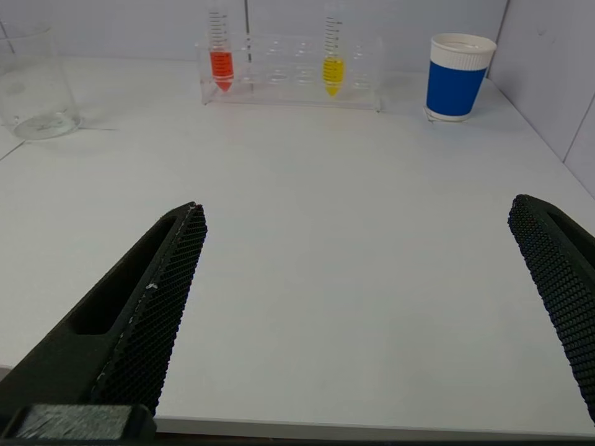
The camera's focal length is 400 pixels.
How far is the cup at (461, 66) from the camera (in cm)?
49.2
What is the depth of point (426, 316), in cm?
26.8
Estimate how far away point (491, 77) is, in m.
0.658
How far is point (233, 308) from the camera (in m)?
0.267
